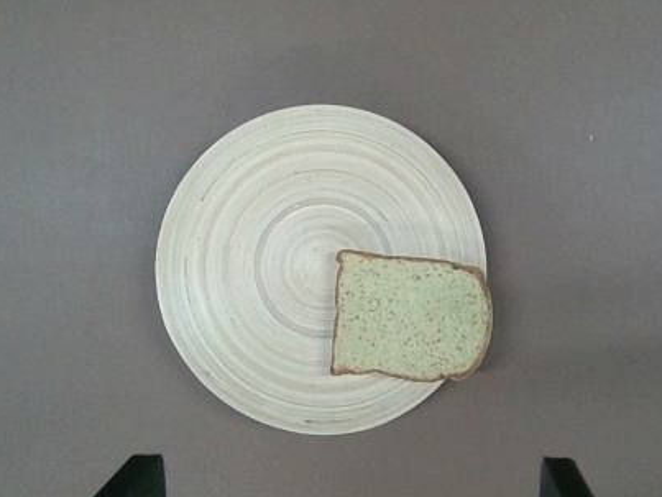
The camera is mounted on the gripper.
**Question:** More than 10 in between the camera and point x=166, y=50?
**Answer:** yes

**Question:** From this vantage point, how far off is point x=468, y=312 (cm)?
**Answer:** Somewhere near 55.3 cm.

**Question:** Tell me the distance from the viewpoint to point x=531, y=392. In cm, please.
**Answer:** Maybe 61.2 cm.

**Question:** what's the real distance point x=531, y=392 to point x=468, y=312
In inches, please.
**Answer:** About 5.1 in, straight-line.

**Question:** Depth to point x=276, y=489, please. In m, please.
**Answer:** About 0.631 m.

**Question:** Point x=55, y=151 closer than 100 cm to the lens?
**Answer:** yes

